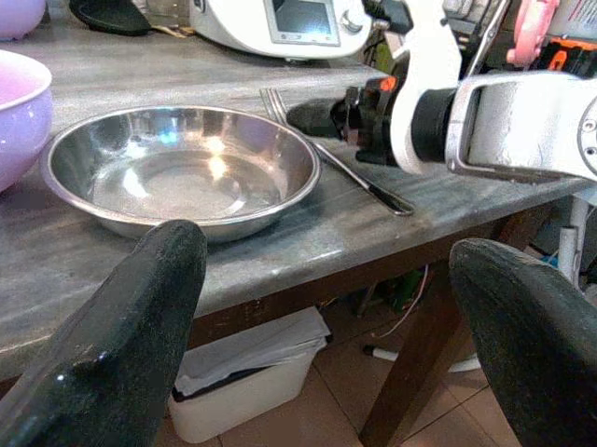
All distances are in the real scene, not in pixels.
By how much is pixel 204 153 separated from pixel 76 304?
5.62 inches

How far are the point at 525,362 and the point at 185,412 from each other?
2.269 ft

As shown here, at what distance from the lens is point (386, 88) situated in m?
0.231

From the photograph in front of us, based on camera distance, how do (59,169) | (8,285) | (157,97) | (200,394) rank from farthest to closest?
(200,394) > (157,97) > (59,169) > (8,285)

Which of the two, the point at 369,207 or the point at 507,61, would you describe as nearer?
the point at 369,207

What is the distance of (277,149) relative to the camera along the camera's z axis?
27.6 cm

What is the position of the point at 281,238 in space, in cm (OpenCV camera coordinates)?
(-1.2, 0.9, 22.1)

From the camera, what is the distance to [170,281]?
7.4 cm

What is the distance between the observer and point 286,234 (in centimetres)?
22.4

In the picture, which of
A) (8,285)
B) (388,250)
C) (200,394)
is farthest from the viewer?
(200,394)

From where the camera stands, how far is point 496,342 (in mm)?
79

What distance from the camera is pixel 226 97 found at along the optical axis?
0.402 m

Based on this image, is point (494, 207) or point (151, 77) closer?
point (494, 207)

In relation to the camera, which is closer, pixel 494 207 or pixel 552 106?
pixel 552 106

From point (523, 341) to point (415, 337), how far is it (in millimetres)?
564

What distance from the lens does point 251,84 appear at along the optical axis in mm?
449

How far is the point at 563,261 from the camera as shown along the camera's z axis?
71.1 centimetres

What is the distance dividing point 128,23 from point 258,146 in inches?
17.43

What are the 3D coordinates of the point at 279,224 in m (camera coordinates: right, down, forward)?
(-0.014, 0.001, 0.230)

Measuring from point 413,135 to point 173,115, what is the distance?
6.48 inches

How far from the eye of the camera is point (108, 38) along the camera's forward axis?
0.535 meters

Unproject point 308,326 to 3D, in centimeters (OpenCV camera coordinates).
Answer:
(1.1, 19.7, 72.5)

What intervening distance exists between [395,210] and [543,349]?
0.186m
